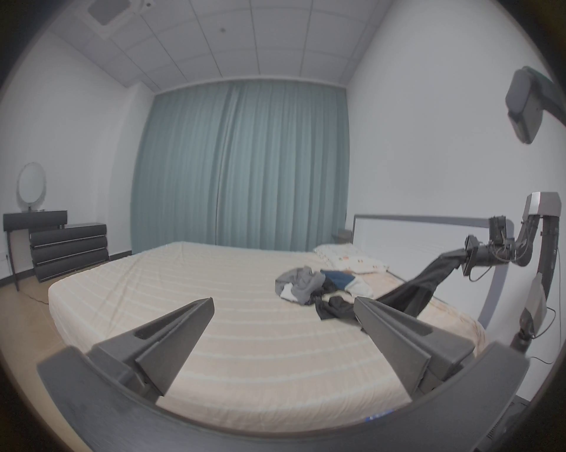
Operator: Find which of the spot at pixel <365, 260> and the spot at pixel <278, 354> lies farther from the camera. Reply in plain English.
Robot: The spot at pixel <365, 260> is deeper.
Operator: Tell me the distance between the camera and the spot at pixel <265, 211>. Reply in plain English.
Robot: It's about 1.92 m away.
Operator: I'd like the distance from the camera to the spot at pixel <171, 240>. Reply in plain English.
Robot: Estimated at 1.93 m.
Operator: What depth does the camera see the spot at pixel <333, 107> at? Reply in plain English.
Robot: About 1.84 m from the camera.
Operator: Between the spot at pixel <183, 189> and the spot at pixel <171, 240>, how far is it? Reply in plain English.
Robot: Around 0.78 m, point to point.
